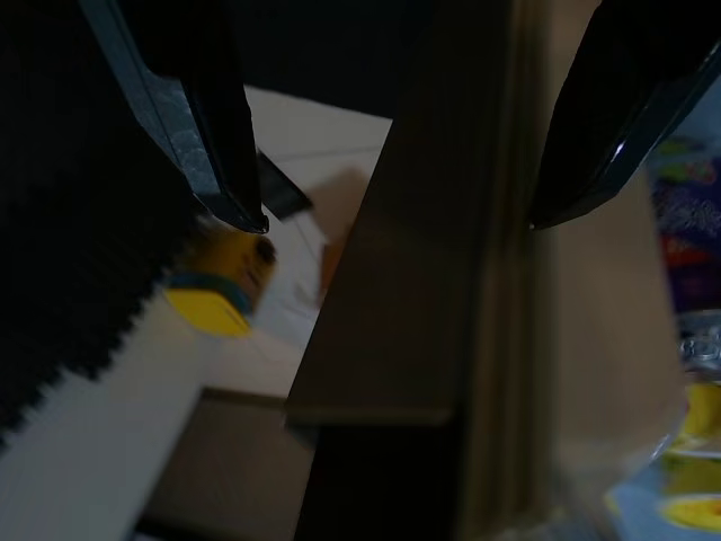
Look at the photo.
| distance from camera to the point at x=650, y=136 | 0.07 m |
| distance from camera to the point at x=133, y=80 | 0.07 m |
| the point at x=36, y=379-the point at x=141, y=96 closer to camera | The point at x=141, y=96 |
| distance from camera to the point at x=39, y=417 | 0.93 m |
